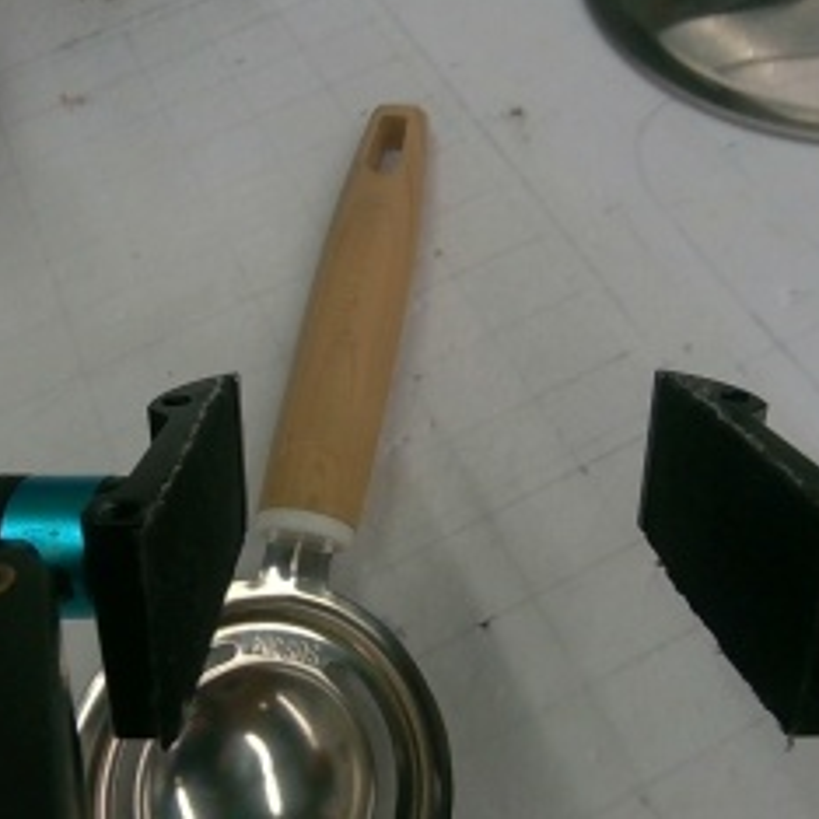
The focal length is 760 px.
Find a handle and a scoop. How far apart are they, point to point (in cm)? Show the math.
Handle: pixel (323, 449), depth ≈ 15.3 cm
Scoop: pixel (313, 740), depth ≈ 13.9 cm
Difference across the image ≈ 5.2 cm
Depth difference = 15.3 - 13.9 = 1.4 cm
Straight-line distance = √(difference across the image² + depth difference²) = √(5.2² + 1.4²) = 5.4 cm
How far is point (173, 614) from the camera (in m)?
0.074
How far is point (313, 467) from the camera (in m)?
0.151
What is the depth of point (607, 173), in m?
0.200
